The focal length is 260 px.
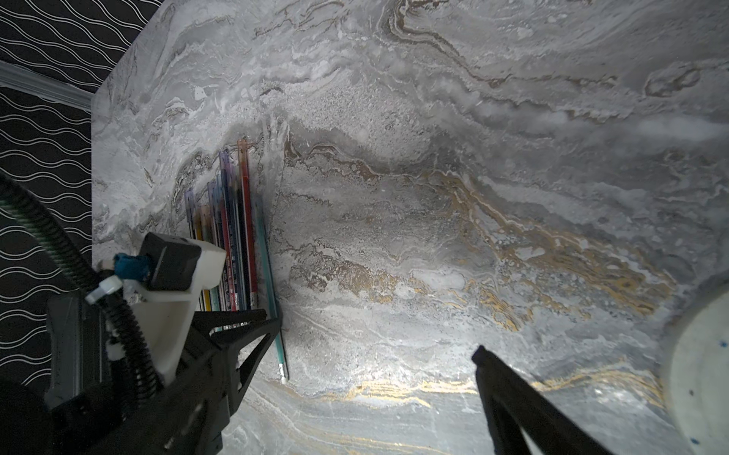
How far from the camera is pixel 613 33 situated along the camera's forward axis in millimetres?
155

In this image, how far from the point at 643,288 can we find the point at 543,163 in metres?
0.084

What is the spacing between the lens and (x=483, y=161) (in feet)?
0.613

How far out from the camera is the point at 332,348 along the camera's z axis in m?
0.243

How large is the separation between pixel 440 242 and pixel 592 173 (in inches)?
3.88

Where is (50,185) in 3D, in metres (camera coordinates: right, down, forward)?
(-0.712, -0.080, 0.598)

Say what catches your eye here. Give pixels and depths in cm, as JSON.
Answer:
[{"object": "teal pencil", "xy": [264, 253], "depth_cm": 29.5}]

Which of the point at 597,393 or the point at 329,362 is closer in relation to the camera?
the point at 597,393

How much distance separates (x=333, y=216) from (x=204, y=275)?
11.8 cm

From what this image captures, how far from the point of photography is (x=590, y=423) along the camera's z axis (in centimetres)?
15.0

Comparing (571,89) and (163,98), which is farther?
(163,98)

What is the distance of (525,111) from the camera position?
0.575 feet

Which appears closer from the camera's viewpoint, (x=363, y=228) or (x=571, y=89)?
(x=571, y=89)

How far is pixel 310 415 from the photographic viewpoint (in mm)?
251

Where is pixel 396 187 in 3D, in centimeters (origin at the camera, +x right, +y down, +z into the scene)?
(3.7, -2.8, 21.9)

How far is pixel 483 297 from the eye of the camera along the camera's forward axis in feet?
0.598

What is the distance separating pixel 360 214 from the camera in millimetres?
236
